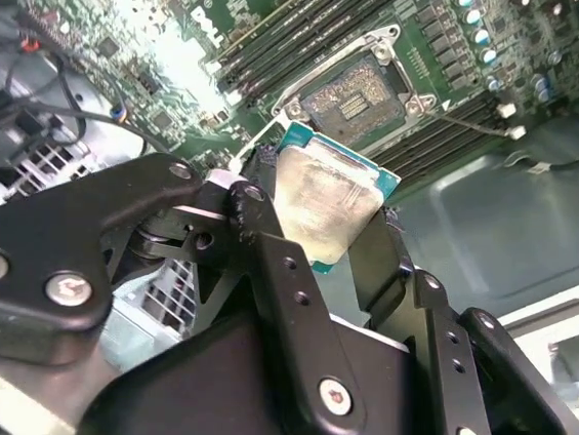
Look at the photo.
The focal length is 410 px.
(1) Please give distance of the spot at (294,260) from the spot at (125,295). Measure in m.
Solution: Roughly 0.251 metres.
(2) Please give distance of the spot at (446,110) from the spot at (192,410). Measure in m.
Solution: Roughly 0.288 metres.
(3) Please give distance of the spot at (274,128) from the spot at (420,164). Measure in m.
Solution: Roughly 0.116 metres.
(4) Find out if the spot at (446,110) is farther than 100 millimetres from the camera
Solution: Yes.
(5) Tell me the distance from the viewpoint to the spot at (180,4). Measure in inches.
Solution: It's about 10.2 inches away.
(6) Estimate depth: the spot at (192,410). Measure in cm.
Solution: Looks like 5.6 centimetres.
